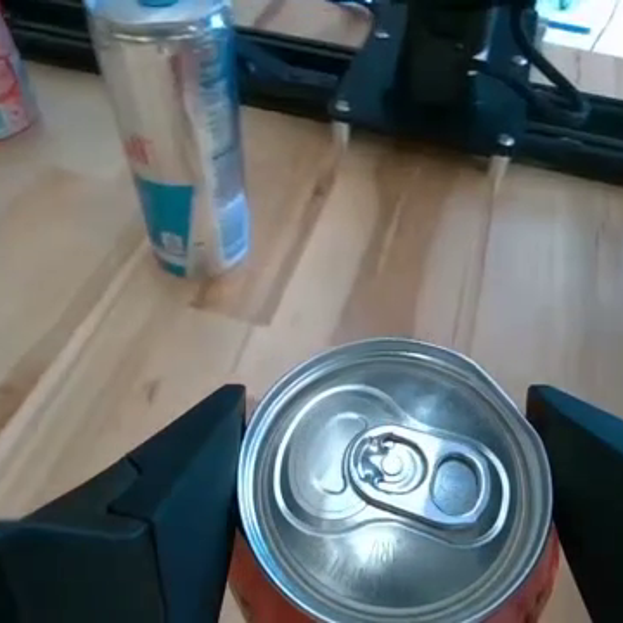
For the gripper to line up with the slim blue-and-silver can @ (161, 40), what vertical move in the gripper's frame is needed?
up: 7.7 centimetres

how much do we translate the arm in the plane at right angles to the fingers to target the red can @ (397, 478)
left: 0.3 centimetres, then down: 0.1 centimetres

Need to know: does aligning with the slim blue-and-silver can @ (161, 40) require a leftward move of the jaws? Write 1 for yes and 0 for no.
1

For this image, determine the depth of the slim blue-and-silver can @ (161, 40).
20.1 centimetres

